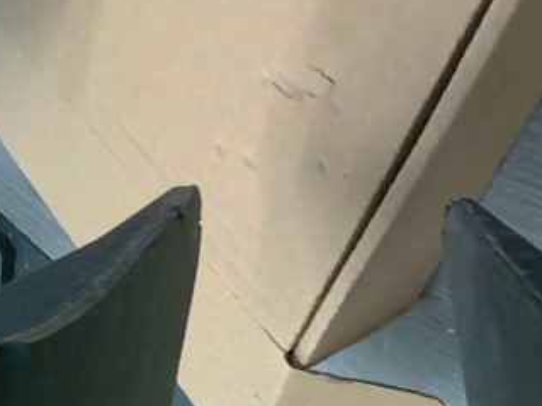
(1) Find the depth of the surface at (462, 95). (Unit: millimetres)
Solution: Approximately 144 mm.
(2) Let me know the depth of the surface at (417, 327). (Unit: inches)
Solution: About 9 in from the camera.
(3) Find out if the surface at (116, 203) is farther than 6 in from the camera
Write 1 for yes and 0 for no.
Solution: 1
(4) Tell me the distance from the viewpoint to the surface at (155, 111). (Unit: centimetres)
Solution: Its depth is about 22 cm.
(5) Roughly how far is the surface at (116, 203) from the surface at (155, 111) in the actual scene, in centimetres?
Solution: Looks like 4 cm.
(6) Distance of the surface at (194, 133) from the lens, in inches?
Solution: It's roughly 8 in from the lens.
